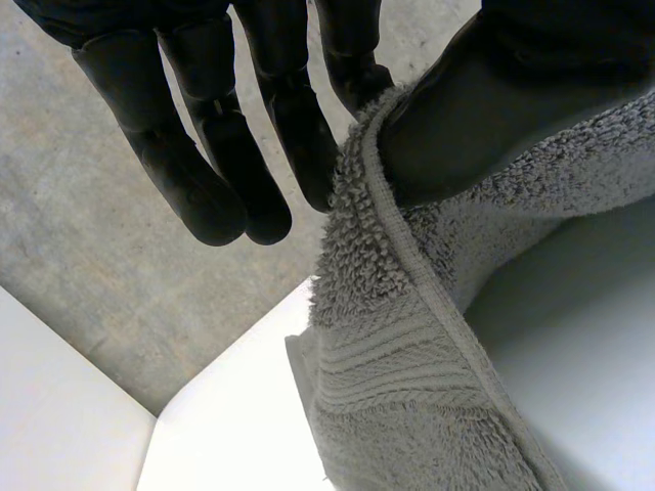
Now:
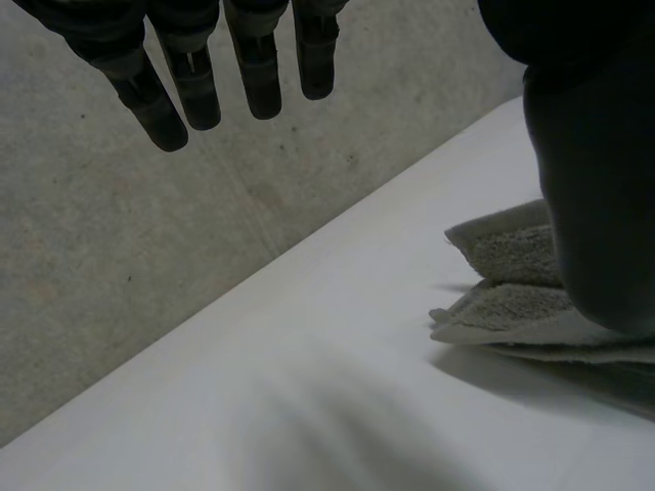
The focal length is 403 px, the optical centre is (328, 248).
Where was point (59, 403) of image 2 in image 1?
[244, 328]
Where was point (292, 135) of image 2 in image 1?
[420, 50]
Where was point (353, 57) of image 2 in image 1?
out of view
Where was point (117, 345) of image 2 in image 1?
[282, 277]
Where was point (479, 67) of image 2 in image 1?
out of view
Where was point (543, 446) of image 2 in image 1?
out of view
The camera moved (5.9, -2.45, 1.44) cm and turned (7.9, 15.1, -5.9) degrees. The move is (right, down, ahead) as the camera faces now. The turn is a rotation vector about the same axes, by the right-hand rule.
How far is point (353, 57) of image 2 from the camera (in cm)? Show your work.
Match in image 1: out of view, so can't triangulate
Estimated depth ≈ 72.7 cm
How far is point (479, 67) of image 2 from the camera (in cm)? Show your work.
Match in image 1: out of view, so can't triangulate
Estimated depth ≈ 87.4 cm
